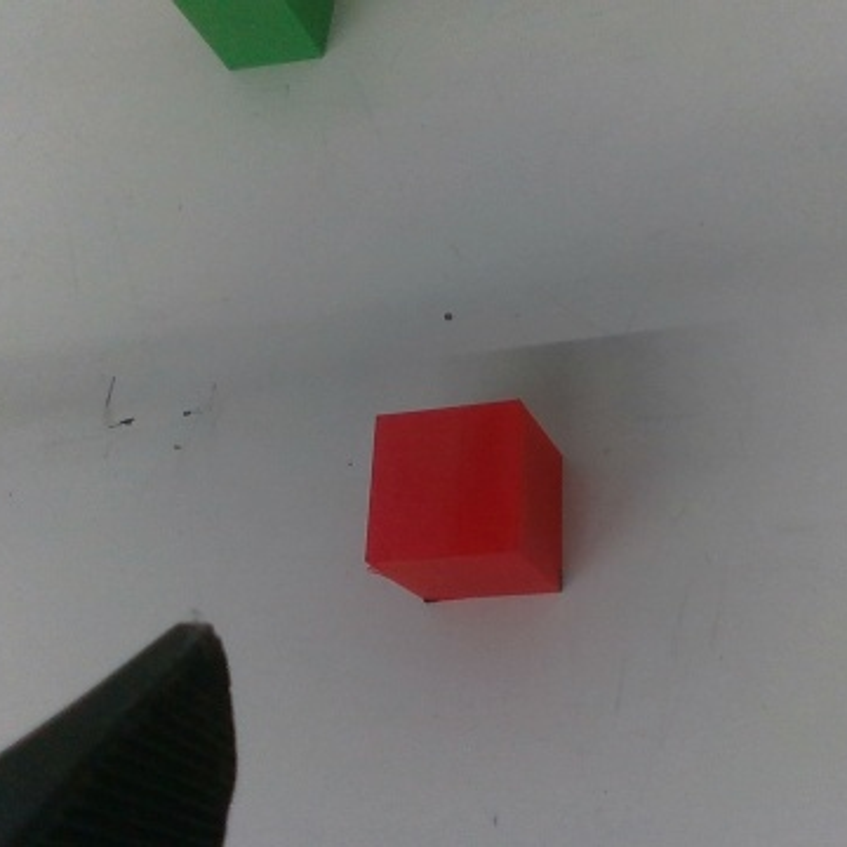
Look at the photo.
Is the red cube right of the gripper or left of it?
left
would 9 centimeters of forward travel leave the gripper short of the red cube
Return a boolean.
true
